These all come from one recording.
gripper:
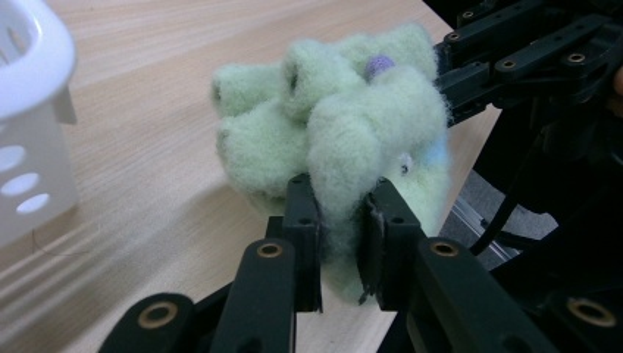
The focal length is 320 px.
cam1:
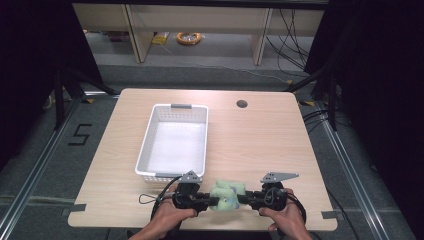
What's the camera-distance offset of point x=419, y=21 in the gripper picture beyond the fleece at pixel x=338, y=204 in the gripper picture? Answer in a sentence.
Subtracting the depth of the fleece at pixel x=338, y=204 in the gripper picture from that of point x=419, y=21 in the gripper picture gives 11.0 inches.
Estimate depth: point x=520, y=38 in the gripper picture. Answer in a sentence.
Measured from the camera, point x=520, y=38 in the gripper picture is 6.6 inches away.
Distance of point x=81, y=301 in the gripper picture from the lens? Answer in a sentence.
The distance from the camera to point x=81, y=301 in the gripper picture is 4.6 inches.
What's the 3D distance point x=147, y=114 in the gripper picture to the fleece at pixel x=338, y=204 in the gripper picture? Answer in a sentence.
The fleece at pixel x=338, y=204 in the gripper picture lies at a distance from point x=147, y=114 in the gripper picture of about 5.0 inches.
